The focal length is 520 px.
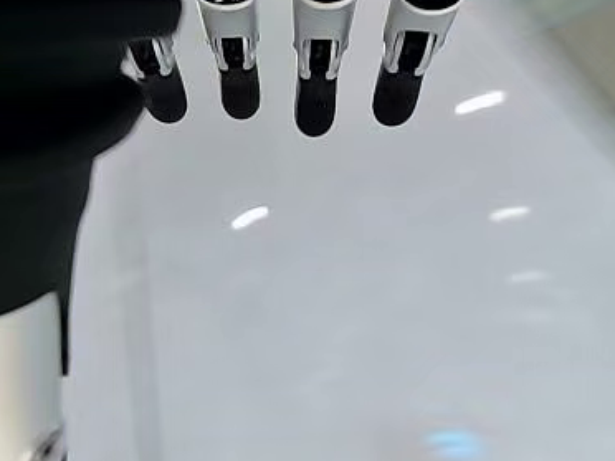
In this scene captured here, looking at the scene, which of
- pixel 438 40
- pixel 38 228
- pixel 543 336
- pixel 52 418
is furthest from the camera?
pixel 543 336

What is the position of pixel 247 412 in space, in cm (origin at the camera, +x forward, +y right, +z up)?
(56.0, -6.6, -19.7)

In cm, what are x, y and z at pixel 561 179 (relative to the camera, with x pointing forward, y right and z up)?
(56.8, 26.5, 5.4)

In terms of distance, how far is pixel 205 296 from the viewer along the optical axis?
622 millimetres

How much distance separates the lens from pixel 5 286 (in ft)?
0.20

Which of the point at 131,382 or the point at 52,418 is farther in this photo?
the point at 131,382

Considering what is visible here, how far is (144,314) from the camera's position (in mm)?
634

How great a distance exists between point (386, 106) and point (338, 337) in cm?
41.4

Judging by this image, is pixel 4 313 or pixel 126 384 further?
pixel 126 384

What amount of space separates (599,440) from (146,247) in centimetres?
52.7

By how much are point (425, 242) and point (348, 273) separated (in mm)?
91

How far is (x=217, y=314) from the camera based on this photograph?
0.61 metres

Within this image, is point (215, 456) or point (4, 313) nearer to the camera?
point (4, 313)

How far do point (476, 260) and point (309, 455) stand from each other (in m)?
0.26

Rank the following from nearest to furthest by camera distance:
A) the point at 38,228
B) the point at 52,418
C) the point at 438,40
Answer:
the point at 38,228, the point at 52,418, the point at 438,40

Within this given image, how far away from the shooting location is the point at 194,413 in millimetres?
574

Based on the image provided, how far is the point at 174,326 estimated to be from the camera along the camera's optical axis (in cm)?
61.7

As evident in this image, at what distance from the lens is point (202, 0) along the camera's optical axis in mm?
145

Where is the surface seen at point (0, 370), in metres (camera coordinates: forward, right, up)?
(0.067, -0.041, -0.019)

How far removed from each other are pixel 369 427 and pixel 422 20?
45.6 cm

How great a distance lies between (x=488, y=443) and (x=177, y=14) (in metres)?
0.51

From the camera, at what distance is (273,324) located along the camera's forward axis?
586 mm

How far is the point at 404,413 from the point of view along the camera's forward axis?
51.2 centimetres
